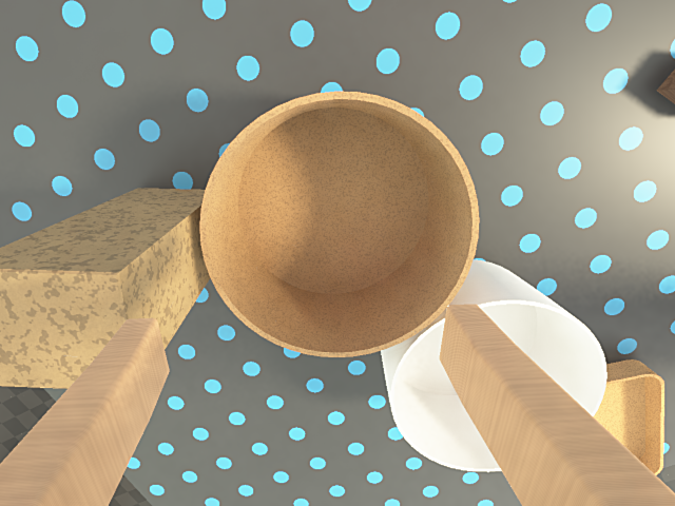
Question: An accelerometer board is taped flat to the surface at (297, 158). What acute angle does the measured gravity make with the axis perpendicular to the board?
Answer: 0 deg

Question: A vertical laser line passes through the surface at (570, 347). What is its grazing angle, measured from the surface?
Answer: 3 deg

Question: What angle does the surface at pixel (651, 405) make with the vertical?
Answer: 0 deg

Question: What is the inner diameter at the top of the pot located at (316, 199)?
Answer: 142mm

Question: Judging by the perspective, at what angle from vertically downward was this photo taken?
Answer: 20 deg

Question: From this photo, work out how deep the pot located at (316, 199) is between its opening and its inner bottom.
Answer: 73mm

